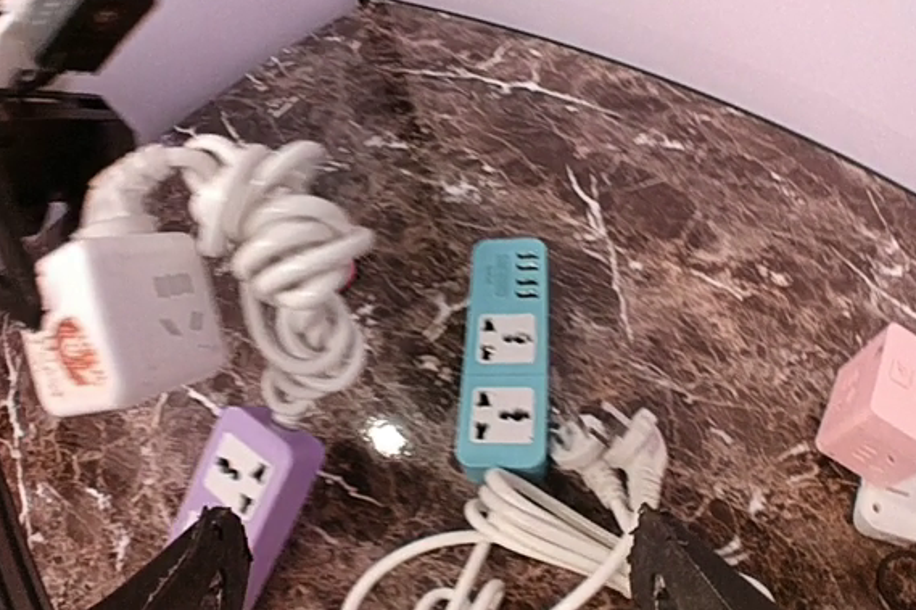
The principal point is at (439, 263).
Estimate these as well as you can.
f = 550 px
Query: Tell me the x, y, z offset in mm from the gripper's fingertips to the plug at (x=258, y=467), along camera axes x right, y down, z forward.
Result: [-86, 44, 146]
